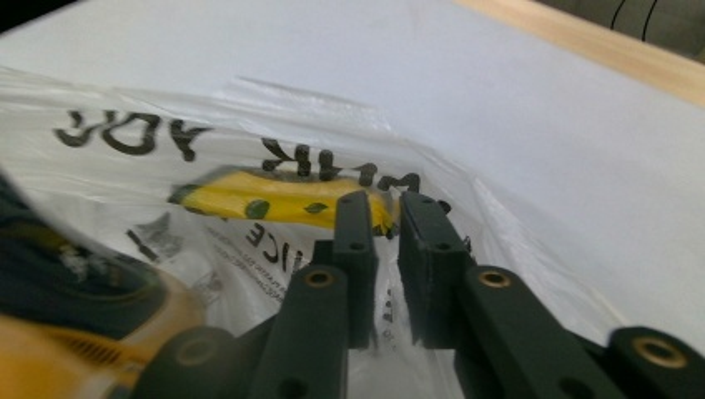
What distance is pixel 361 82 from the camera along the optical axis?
0.255 meters

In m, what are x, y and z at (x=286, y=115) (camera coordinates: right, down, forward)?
(-0.045, -0.057, 0.248)

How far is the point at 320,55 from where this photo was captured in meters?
0.277

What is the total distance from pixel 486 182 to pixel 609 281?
73 millimetres

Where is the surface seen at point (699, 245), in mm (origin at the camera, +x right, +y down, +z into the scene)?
(162, 22, 168)

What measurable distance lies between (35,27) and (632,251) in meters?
0.511

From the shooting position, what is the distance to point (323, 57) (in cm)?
27.6

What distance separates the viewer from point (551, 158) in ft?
0.665

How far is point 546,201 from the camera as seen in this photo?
0.188m

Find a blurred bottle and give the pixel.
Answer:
[73, 333]

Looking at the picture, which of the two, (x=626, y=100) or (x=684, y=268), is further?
(x=626, y=100)

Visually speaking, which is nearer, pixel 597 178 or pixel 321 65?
pixel 597 178

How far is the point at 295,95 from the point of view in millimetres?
255

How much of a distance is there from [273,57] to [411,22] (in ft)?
0.373

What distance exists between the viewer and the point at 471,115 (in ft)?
0.746

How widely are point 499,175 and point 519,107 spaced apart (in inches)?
2.22

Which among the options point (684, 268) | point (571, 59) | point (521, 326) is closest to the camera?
point (521, 326)

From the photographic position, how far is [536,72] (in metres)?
0.242
